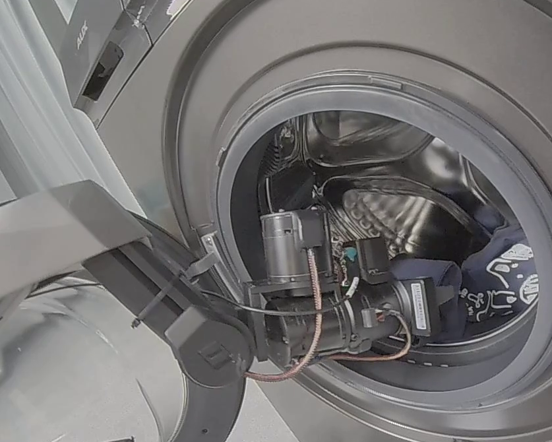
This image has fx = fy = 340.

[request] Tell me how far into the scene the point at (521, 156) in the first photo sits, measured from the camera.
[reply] Estimated at 6.1 in.
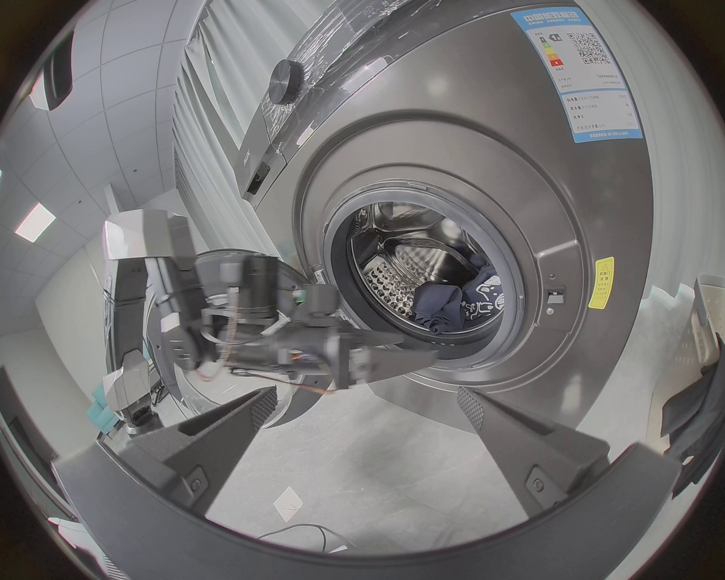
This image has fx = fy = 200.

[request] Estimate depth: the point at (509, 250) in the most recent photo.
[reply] About 6.2 in from the camera.
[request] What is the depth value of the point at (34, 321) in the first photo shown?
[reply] Around 12.7 in.
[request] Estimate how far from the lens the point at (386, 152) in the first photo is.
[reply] The point at (386, 152) in the first photo sits about 20.5 in away.
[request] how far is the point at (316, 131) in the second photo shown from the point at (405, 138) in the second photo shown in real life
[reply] Just about 4.4 in.
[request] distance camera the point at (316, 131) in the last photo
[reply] Its depth is about 7.5 in.
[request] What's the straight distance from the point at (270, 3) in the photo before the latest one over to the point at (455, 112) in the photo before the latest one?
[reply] 5.2 in
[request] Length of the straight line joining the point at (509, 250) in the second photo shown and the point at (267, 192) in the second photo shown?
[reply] About 15.3 in, straight-line.
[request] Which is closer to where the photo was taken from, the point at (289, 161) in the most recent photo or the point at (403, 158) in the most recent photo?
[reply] Looks like the point at (403, 158) in the most recent photo.
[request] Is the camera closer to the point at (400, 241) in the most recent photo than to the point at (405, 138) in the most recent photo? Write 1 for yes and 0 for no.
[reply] 0
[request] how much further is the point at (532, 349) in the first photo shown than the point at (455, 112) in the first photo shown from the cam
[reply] Just about 1.1 in.
